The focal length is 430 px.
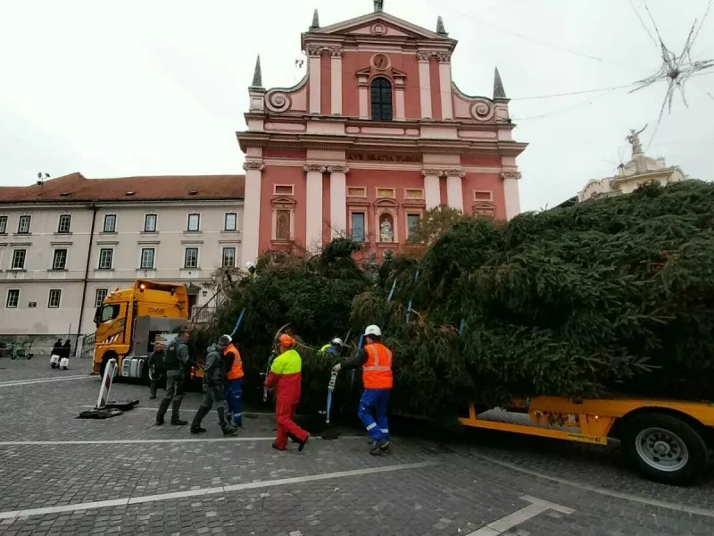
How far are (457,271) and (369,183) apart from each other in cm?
1868

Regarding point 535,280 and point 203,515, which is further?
point 535,280

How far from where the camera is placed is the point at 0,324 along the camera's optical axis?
32879 mm

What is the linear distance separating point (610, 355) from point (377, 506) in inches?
130

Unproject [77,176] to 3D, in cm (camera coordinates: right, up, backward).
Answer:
(-2775, 908, -4047)

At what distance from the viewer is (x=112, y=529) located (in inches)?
135

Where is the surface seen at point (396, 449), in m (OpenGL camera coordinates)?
(0.58, -2.70, -6.44)

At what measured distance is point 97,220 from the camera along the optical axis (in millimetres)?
35805

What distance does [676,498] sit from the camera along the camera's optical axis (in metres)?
4.85

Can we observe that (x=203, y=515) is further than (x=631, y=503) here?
No

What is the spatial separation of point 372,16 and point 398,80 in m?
4.73

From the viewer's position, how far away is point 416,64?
27300mm

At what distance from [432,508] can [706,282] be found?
153 inches

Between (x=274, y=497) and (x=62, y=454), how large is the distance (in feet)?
10.9

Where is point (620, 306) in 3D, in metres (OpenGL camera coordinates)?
(3.16, -0.47, -5.42)

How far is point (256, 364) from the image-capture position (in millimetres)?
9213

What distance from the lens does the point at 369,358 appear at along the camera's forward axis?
20.7ft

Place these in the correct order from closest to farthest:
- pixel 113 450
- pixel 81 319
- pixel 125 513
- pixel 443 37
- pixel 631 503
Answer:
pixel 125 513 < pixel 631 503 < pixel 113 450 < pixel 443 37 < pixel 81 319

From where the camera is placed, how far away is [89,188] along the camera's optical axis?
38619mm

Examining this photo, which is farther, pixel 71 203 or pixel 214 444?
pixel 71 203

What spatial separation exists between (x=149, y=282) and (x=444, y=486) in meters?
13.7

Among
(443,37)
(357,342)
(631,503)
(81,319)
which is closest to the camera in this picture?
(631,503)

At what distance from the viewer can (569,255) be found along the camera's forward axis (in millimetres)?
6045
